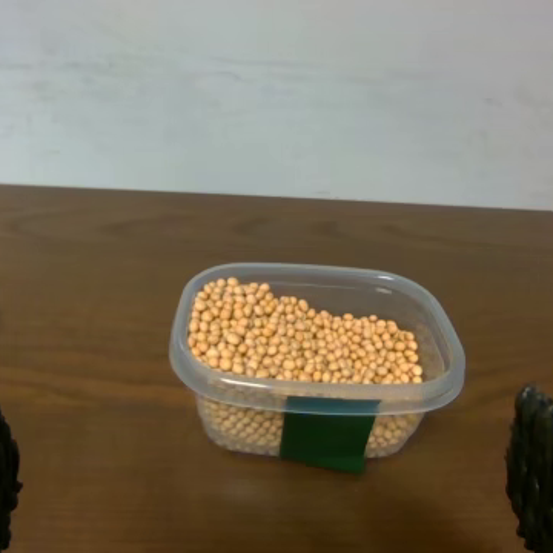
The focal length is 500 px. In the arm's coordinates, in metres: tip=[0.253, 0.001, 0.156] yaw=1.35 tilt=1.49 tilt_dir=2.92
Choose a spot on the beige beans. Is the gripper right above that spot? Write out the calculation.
Beige beans: pixel (301, 332)
Where the gripper would land: below the picture
Error right in the picture ≈ 0.033 m
Error up in the picture ≈ 0.186 m
Picture right, in the arm's axes = (cos(yaw), sin(yaw)) = (cos(1.35), sin(1.35)) = (0.219, 0.976)
Picture up, in the arm's axes = (-sin(yaw), cos(yaw)) = (-0.976, 0.219)
Move = error right × picture right + error up × picture up = 0.033 × (0.219, 0.976) + 0.186 × (-0.976, 0.219) = (-0.174, 0.073) m
Target = tip + move = (0.253, 0.001) + (-0.174, 0.073) = (0.079, 0.074) m
Distance to move = √((-0.174)² + 0.073²) = 0.189 m
Lined up (within 0.02 m)? 0.189 ≥ 0.02, so no
